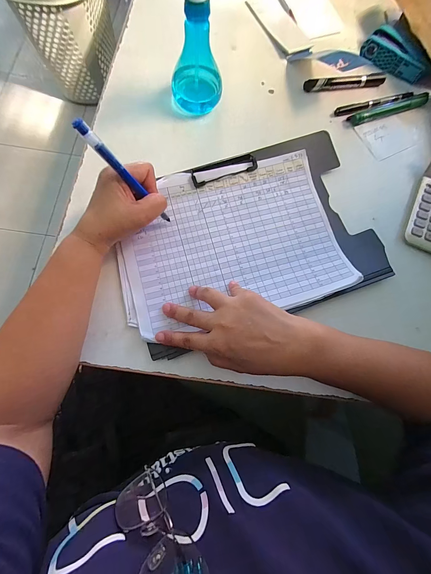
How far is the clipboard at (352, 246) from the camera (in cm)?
35.9
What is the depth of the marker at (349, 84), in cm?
43.0
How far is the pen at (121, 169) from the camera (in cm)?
28.7
